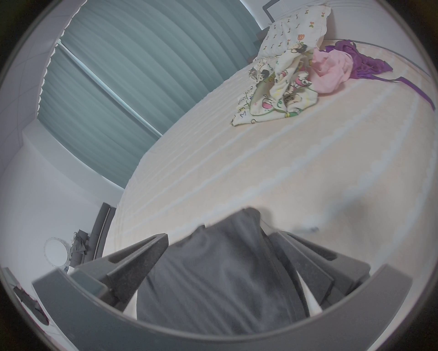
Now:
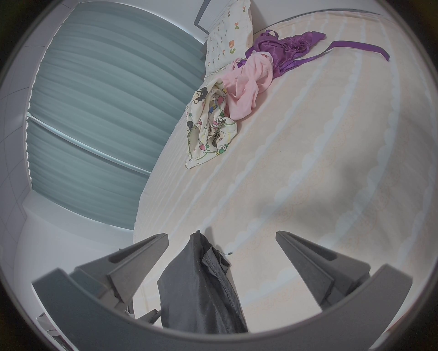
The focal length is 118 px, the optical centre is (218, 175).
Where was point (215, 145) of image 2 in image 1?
[286, 106]
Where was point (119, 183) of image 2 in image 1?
[127, 136]
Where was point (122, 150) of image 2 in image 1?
[142, 103]
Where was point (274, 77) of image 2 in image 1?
[351, 77]
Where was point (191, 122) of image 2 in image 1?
[267, 72]
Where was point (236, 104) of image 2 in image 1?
[320, 78]
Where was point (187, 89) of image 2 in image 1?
[230, 65]
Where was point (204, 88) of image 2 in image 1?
[305, 46]
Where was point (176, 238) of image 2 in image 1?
[197, 200]
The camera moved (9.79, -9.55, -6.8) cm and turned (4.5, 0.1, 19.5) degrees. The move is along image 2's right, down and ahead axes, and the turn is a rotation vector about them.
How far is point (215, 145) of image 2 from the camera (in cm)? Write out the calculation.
Same point in image 1: (286, 106)
Lens distortion: too large to triangulate
Depth: about 28.9 cm
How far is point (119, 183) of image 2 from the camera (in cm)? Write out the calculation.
Same point in image 1: (127, 136)
Lens distortion: too large to triangulate
Depth: about 148.9 cm
